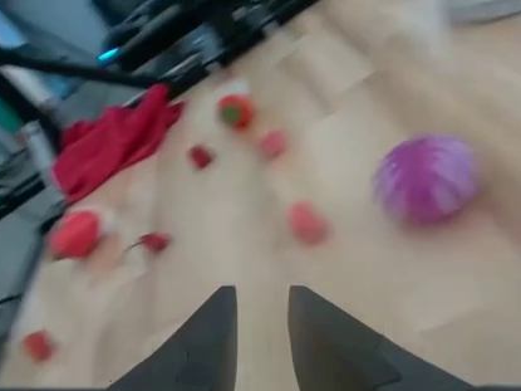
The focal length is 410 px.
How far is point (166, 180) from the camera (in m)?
0.493
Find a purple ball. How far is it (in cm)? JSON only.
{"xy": [426, 180], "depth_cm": 21.8}
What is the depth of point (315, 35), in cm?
52.9
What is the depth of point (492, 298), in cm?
19.3
